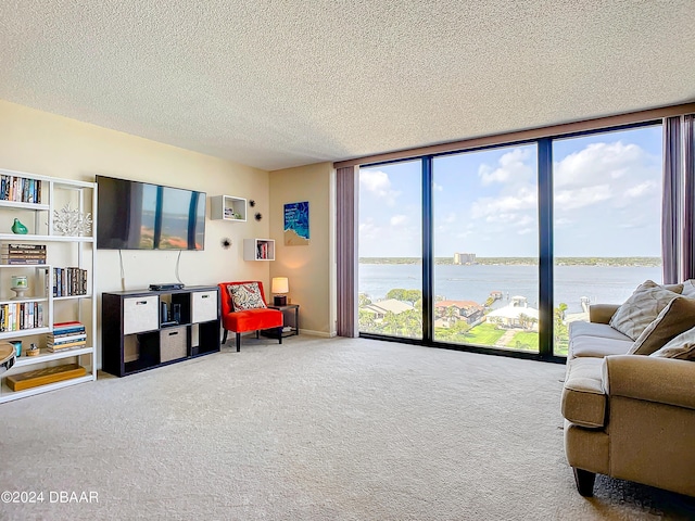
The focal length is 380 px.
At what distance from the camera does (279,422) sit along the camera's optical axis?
2.56m

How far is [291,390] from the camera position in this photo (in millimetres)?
3186

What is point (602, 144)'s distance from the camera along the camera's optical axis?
3930 mm

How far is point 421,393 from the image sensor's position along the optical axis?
311cm

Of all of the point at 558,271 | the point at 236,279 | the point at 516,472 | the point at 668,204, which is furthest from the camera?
the point at 236,279

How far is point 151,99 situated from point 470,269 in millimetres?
3769

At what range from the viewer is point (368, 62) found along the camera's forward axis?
2.62 m

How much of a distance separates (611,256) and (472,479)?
3088mm

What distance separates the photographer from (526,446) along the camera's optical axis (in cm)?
221

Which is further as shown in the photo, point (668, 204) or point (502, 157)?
point (502, 157)

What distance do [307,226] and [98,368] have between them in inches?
120

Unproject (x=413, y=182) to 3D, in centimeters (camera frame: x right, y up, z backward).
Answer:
(87, 103, -504)

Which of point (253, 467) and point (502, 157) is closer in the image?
point (253, 467)

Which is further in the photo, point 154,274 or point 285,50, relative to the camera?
point 154,274

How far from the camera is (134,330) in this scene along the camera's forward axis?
12.3ft

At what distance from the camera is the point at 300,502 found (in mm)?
1728

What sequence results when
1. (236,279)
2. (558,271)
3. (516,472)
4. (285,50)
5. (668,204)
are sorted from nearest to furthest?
(516,472) → (285,50) → (668,204) → (558,271) → (236,279)

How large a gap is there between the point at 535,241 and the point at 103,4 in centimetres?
422

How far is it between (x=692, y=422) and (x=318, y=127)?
3586 millimetres

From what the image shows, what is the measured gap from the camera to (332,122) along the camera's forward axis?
12.4 ft

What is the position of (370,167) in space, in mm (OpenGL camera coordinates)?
(332, 1322, -5395)

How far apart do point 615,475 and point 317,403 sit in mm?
1877

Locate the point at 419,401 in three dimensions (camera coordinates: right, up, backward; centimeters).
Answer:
(56, -109, -294)
